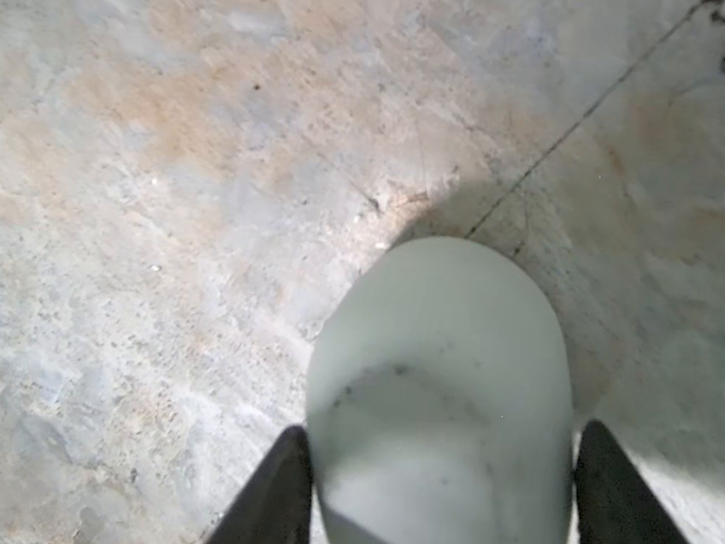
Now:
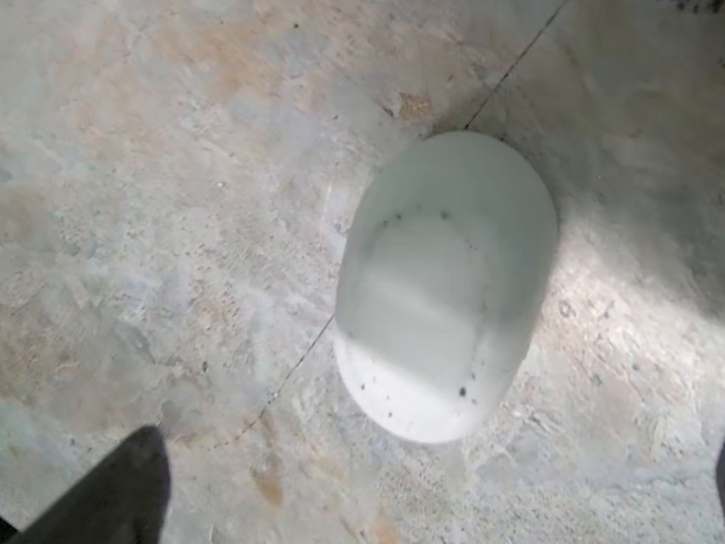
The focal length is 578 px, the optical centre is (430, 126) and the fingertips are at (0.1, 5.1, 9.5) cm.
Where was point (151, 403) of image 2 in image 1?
[68, 508]
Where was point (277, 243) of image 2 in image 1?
[226, 343]
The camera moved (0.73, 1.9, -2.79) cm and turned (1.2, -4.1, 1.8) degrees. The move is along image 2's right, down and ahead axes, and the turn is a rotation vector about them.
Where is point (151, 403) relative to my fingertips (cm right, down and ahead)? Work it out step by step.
Match in image 1: (68, 508)
Lens distortion: small
Without the rotation = (68, 508) rotated by (-1.2, 4.1, -1.8) degrees = (130, 520)
Disparity in y = 520 − 403 = 117 px
Pixels from centre = 520 − 126 = 394 px
Depth = (focal length × move down − pixels from centre × move ahead) / disparity = (578 × 1.9 − 394 × (-2.79)) / 117 = (1098.2 − (-1099.26)) / 117 = 2197.46 / 117 = 18.8 cm
Right of the camera ≈ -9.1 cm
Down from the camera ≈ 8.4 cm
From the fingertips = (right, down, depth) − fingertips = (-9.1, 8.4, 18.8) − (0.1, 5.1, 9.5) = (-9.2, 3.3, 9.3) cm
Between the fingers? no
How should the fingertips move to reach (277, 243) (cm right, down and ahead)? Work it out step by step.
Match in image 1: (226, 343)
Lens distortion: small
Without the rotation = (226, 343) rotated by (-1.2, 4.1, -1.8) degrees = (277, 358)
Disparity in y = 358 − 243 = 115 px
Pixels from centre = 358 − 126 = 232 px
Depth = (focal length × move down − pixels from centre × move ahead) / disparity = (578 × 1.9 − 232 × (-2.79)) / 115 = (1098.2 − (-647.28)) / 115 = 1745.48 / 115 = 15.2 cm
Right of the camera ≈ -4.0 cm
Down from the camera ≈ 2.9 cm
From the fingertips = (right, down, depth) − fingertips = (-4.0, 2.9, 15.2) − (0.1, 5.1, 9.5) = (-4.1, -2.2, 5.7) cm
Between the fingers? no
